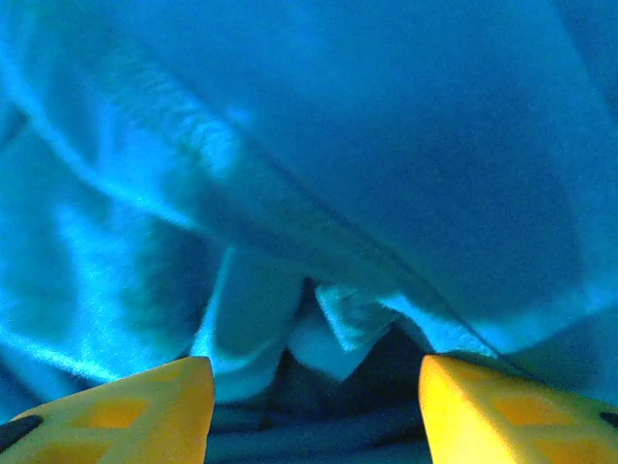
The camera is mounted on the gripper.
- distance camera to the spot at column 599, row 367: 7 centimeters.
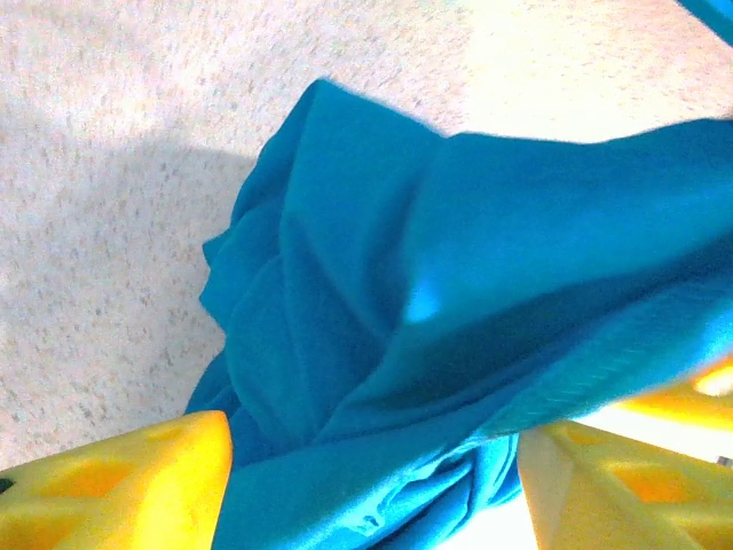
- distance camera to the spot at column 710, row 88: 44 centimeters.
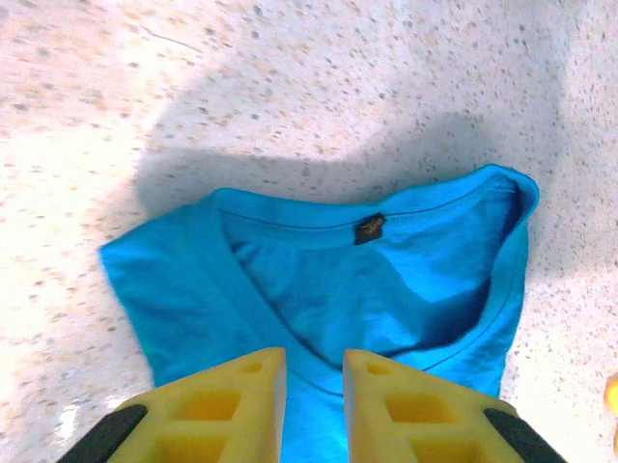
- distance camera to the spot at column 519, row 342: 27 centimeters.
